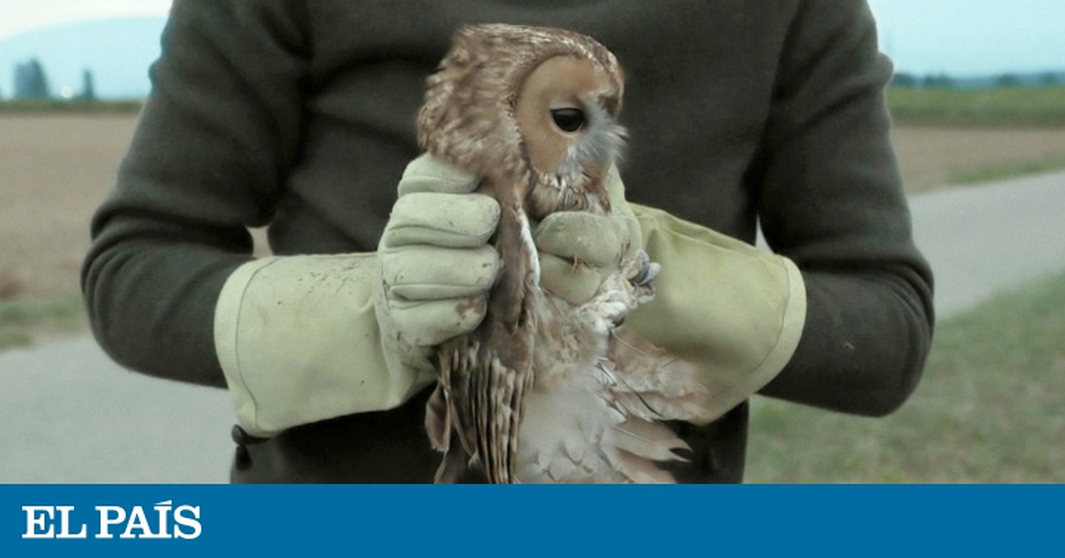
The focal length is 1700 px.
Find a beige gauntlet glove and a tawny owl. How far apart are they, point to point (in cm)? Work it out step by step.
Beige gauntlet glove: at (357, 311), depth ≈ 101.6 cm
Tawny owl: at (530, 332), depth ≈ 91.5 cm
Gap in the image plane ≈ 10.4 cm
Depth gap = 101.6 - 91.5 = 10.1 cm
Straight-line distance = sqrt(gap in the image plane^2 + depth gap^2) = sqrt(10.4^2 + 10.1^2) = 14.5 cm
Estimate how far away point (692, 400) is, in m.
1.028
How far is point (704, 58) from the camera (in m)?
1.130
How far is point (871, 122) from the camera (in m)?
1.185
